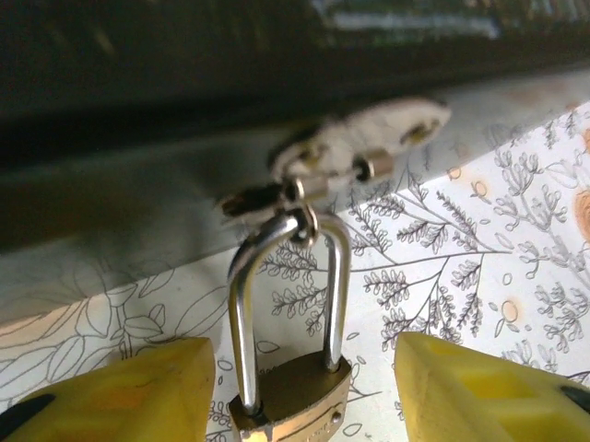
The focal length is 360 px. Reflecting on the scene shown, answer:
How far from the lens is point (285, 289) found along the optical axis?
0.369 feet

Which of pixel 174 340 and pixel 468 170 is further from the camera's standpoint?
pixel 468 170

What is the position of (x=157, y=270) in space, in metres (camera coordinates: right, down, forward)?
(-0.036, 0.013, 0.093)

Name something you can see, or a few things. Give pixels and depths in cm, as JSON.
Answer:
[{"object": "padlock", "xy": [293, 405], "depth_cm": 8.9}]

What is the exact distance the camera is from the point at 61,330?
0.284 ft

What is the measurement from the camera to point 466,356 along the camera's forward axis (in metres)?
0.07

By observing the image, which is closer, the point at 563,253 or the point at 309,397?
the point at 309,397

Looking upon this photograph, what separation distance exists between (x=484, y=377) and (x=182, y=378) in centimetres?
6.0

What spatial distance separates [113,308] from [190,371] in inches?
1.24

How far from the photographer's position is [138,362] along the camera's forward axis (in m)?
0.08

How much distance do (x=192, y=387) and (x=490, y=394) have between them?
0.06 meters

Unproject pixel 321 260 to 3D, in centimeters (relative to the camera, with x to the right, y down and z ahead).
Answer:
(0.8, 1.3, 12.1)

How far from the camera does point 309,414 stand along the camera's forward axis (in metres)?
0.09

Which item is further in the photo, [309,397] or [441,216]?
[441,216]

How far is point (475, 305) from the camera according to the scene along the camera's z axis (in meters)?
0.14

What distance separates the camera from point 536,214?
0.18 meters

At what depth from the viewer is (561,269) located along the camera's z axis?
0.17 metres
